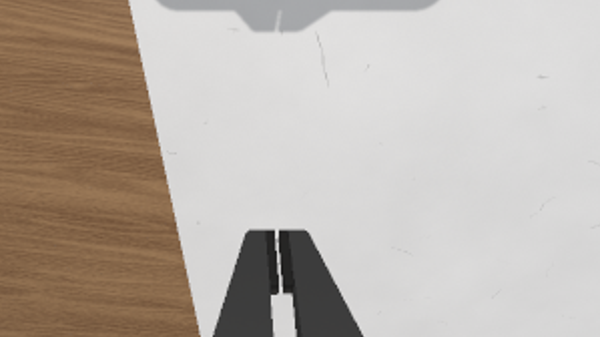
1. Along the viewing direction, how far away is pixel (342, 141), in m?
0.226 meters
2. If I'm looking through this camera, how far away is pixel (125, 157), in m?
1.144 meters
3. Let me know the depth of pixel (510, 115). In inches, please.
8.9 inches
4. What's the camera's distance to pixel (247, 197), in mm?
240 millimeters
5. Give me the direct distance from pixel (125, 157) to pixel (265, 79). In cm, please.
99.5 centimeters
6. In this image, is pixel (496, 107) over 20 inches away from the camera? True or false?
False
